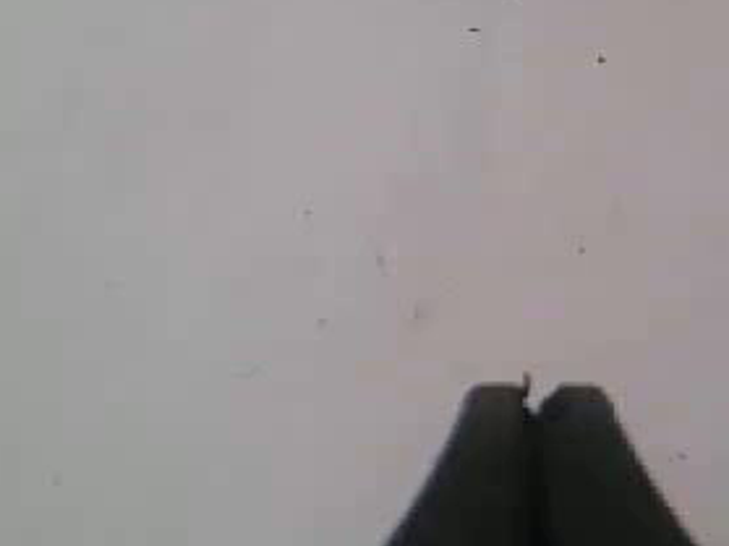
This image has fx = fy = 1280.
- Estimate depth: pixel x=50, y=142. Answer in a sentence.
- It's 35.4 centimetres away.
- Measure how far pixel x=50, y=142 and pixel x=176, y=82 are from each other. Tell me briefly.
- About 3.6 centimetres, straight-line.
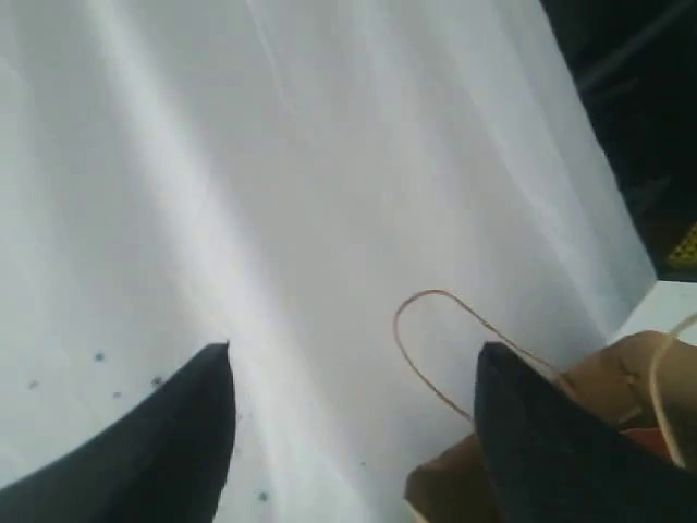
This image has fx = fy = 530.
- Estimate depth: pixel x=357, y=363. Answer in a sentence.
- It's 63.5 centimetres away.
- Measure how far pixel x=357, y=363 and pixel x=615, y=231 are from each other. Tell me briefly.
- About 53.6 centimetres, straight-line.
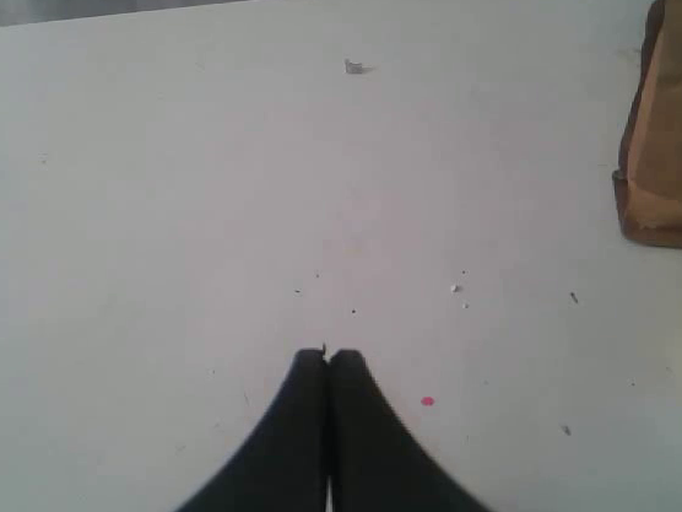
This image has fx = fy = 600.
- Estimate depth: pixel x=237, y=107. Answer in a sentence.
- It's 48.9 centimetres away.
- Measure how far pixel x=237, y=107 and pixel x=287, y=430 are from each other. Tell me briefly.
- About 43.5 centimetres, straight-line.
